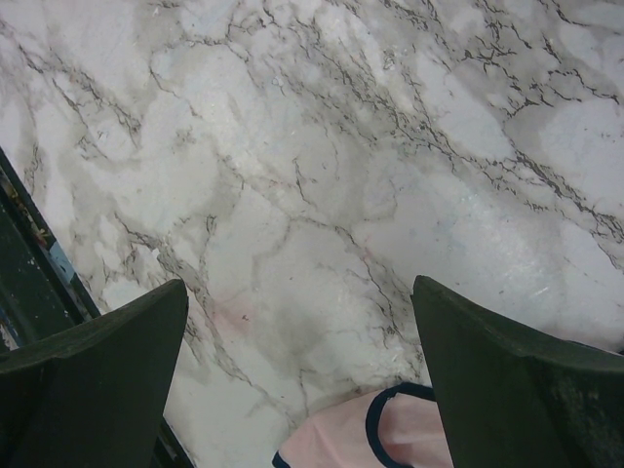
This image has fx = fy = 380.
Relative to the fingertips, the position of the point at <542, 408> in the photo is lower.
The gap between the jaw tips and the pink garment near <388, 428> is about 13.5 cm.
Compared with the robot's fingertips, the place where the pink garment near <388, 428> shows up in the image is lower.
